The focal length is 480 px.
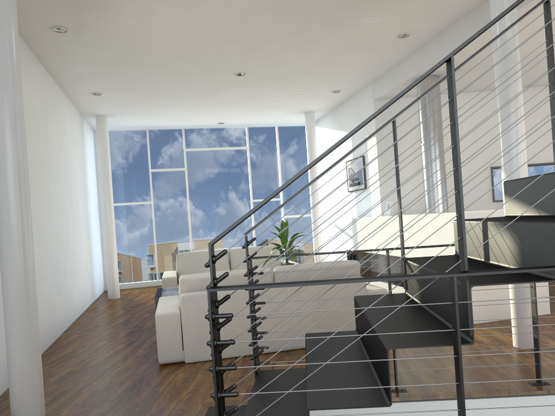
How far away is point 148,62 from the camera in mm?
4381

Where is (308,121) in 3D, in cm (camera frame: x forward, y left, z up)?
(690, -45, 143)

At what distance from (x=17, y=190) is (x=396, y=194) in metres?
4.22

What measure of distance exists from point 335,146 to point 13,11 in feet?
6.26

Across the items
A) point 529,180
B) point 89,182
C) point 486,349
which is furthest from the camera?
point 89,182

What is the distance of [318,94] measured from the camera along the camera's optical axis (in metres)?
5.97

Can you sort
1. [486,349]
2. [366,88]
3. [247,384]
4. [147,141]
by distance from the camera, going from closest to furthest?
[247,384]
[486,349]
[366,88]
[147,141]

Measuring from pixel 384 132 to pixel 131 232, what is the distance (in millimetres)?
4061

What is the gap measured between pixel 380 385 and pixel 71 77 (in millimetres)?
4336

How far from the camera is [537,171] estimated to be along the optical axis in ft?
18.4

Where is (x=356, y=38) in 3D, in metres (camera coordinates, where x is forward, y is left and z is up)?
(4.15, -0.69, 1.57)

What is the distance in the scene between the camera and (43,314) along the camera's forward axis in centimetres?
374

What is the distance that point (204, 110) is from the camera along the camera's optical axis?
6.38 m

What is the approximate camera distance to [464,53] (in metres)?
4.12

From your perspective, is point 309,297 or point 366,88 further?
point 366,88

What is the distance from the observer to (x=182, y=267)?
5.73 metres

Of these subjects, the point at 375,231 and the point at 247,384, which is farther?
the point at 375,231

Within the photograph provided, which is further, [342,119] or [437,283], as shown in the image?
[342,119]

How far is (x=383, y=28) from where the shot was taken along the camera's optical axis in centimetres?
397

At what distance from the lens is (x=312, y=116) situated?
22.7ft

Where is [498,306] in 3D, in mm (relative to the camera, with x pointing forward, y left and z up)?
(3677, -1694, -661)

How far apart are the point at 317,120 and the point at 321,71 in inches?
101

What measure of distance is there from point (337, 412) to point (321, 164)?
5.60m
